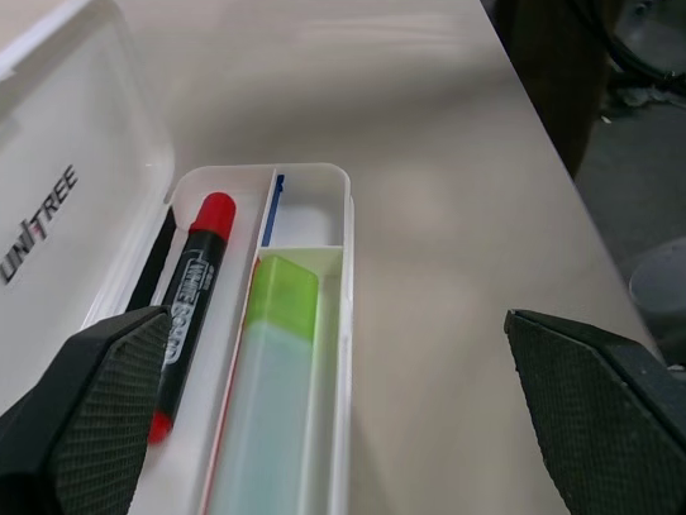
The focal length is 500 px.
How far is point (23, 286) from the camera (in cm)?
15.3
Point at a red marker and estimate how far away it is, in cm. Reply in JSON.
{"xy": [190, 287], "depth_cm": 20.4}
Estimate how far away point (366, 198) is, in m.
0.25
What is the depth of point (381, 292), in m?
0.21
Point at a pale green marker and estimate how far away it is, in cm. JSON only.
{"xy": [252, 509], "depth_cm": 14.8}
